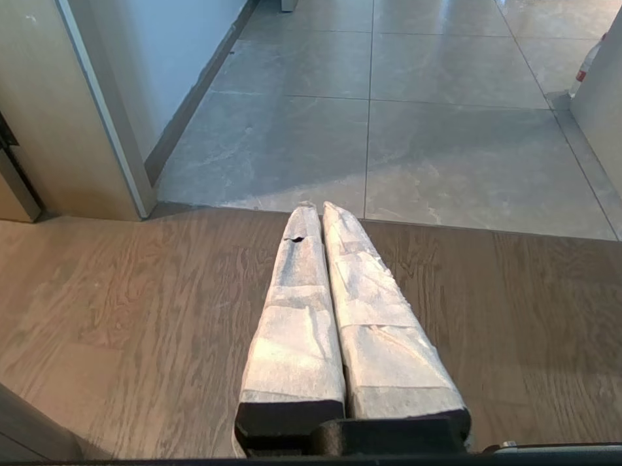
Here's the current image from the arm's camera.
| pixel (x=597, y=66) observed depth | 133 cm |
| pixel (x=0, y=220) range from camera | 105 cm |
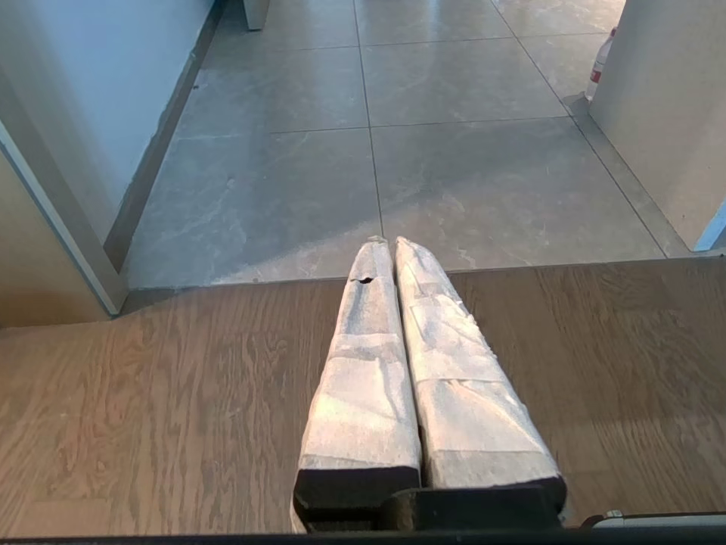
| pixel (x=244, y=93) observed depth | 164 cm |
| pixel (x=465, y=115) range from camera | 150 cm |
